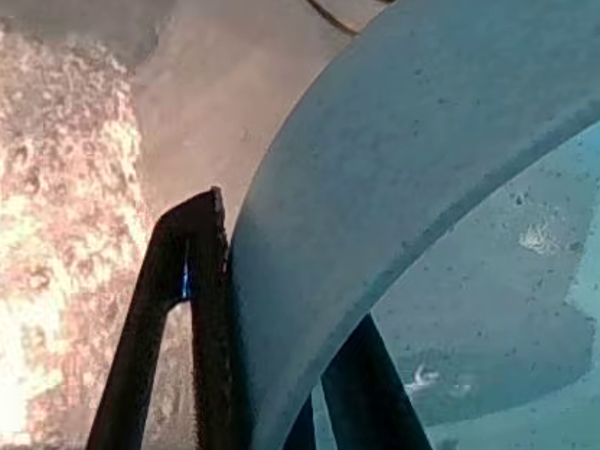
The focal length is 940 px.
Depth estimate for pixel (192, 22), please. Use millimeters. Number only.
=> 310
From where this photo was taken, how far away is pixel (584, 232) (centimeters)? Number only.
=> 16.8
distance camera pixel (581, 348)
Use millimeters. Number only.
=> 178
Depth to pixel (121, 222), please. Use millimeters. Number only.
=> 316
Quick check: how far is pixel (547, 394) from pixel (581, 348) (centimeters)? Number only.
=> 1.1
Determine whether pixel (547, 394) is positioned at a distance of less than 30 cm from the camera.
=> yes
